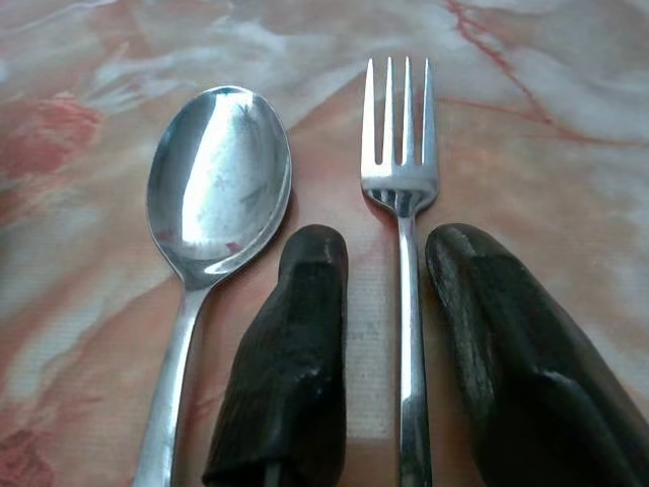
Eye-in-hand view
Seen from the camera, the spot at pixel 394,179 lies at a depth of 12.1cm.
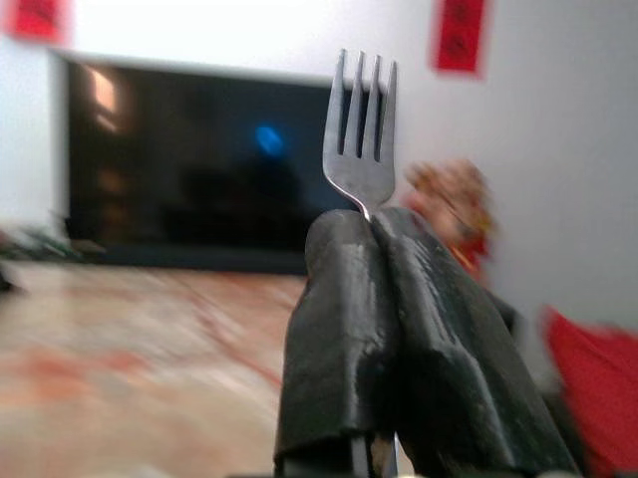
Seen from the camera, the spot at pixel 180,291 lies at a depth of 78.8cm.
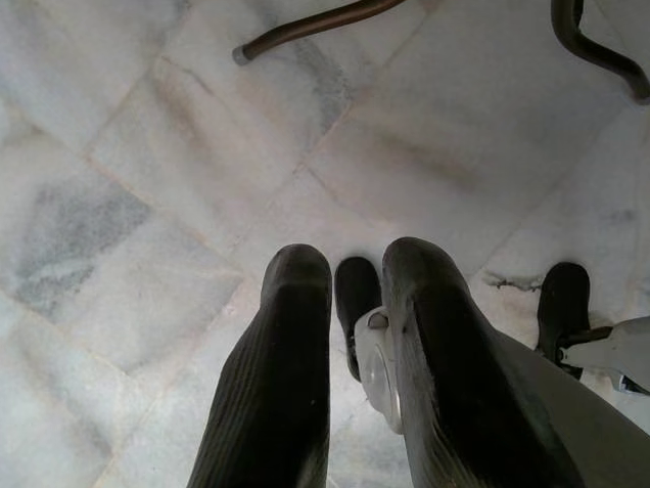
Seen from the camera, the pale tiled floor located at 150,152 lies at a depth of 64.8cm.
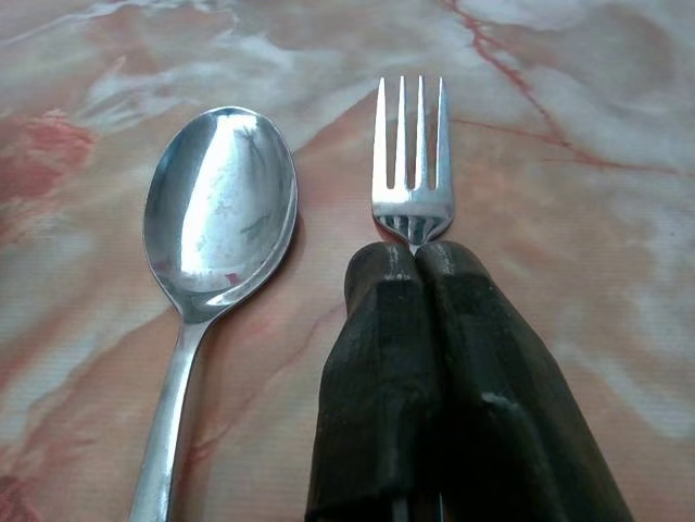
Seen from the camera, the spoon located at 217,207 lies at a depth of 11.2cm.
